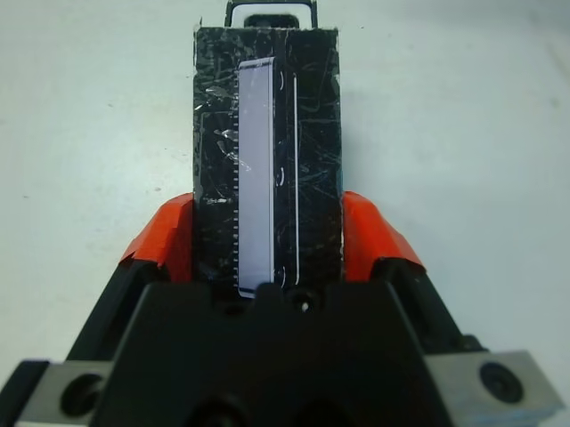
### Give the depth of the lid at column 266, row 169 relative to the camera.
That's 11.0 centimetres.

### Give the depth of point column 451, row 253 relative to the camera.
That's 15.3 centimetres.

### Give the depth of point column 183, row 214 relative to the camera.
That's 10.2 centimetres.

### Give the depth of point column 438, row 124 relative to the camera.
That's 17.6 centimetres.

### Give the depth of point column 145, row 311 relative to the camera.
That's 5.6 centimetres.

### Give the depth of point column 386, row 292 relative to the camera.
That's 6.0 centimetres.

